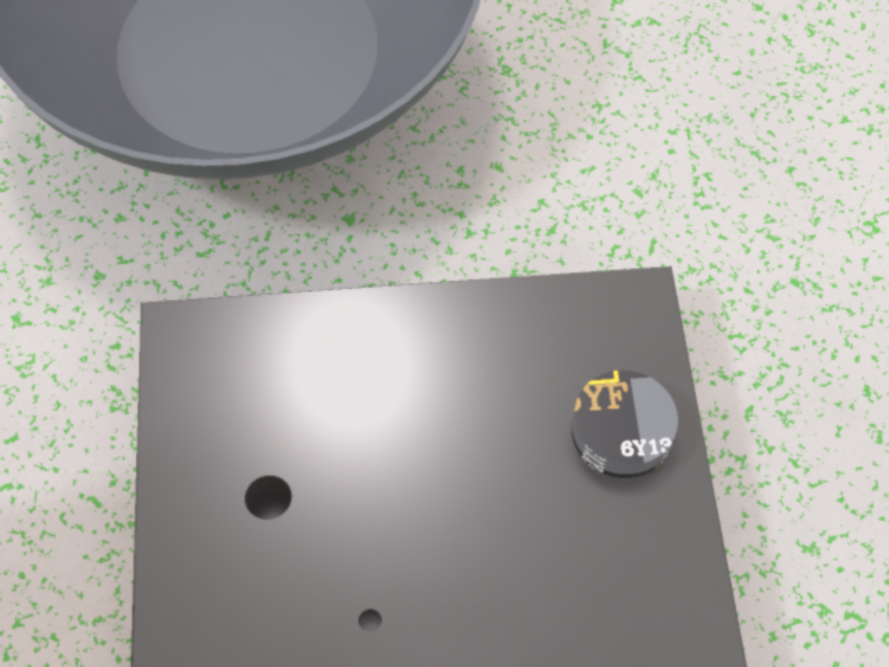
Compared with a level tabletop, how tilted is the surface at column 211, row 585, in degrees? 0°
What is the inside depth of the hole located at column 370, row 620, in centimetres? 0.3 cm
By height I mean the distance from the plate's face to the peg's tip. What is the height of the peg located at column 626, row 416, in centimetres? 0.7 cm
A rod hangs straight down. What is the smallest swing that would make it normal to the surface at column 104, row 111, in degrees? 43°
